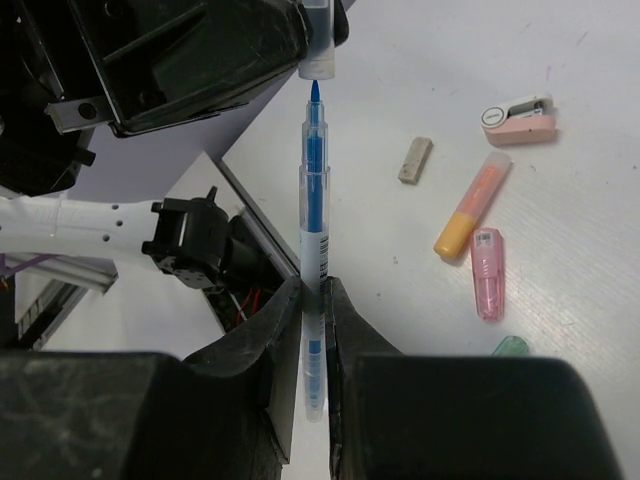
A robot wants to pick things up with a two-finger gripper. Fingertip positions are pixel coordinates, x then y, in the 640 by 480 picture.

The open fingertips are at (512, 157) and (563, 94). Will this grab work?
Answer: Yes

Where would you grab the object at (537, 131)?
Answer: [[512, 95], [530, 161]]

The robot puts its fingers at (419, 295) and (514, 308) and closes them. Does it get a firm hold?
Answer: No

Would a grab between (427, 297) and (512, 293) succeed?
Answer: No

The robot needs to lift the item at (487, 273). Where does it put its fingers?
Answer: [[430, 231], [520, 231]]

